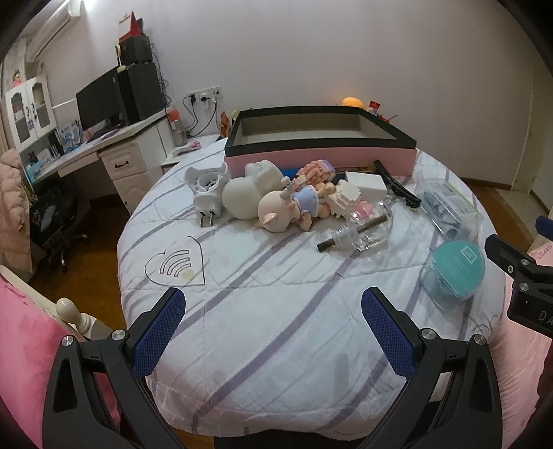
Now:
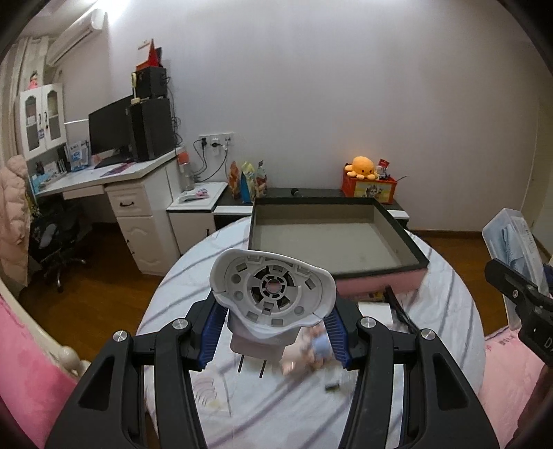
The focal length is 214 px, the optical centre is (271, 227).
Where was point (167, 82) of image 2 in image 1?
[151, 48]
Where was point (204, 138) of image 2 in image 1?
[193, 95]
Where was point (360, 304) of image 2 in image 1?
[348, 173]
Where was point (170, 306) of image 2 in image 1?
[155, 200]
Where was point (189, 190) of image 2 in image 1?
[182, 145]
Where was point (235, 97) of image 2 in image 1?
[219, 53]
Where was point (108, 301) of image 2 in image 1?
[111, 267]
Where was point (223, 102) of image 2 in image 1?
[208, 59]
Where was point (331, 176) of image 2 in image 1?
hidden
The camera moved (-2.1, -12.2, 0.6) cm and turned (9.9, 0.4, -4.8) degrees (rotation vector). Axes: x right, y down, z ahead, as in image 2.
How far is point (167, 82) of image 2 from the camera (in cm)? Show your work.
Match in image 1: (151, 48)
Lens distortion: too large to triangulate
Depth ≈ 104.7 cm
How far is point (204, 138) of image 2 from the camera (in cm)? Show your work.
Match in image 1: (193, 95)
Lens distortion: too large to triangulate
Depth ≈ 129.9 cm
